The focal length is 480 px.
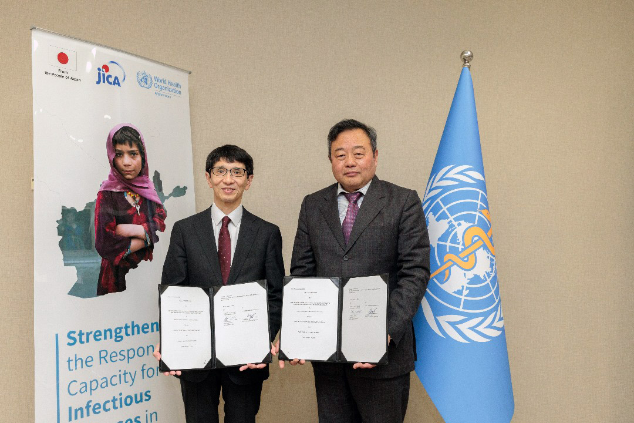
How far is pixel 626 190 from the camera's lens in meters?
2.91

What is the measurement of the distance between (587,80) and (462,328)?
1.91 metres

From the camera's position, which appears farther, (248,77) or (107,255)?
(248,77)

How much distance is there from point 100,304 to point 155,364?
457 mm

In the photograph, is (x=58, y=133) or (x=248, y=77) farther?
(x=248, y=77)

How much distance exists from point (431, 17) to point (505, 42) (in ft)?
1.64

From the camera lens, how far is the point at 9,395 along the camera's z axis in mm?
2463

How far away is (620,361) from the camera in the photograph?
113 inches

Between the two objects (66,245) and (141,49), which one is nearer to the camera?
(66,245)

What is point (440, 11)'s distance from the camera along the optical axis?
3154mm

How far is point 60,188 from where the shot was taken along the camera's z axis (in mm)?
2133

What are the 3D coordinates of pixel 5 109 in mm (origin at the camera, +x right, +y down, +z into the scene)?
(-1633, -534, 2500)

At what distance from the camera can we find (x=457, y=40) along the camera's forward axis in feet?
10.3

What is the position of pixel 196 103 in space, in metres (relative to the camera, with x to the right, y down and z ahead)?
(-0.78, -0.70, 3.11)

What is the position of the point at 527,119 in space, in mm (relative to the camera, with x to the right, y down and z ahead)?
(1340, -585, 3035)

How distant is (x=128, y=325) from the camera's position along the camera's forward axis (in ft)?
7.75

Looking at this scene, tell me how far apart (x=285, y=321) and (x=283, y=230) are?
135 centimetres

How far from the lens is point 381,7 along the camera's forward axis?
321cm

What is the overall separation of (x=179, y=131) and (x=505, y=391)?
2121 millimetres

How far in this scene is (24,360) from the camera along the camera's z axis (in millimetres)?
2500

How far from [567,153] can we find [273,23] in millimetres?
2074
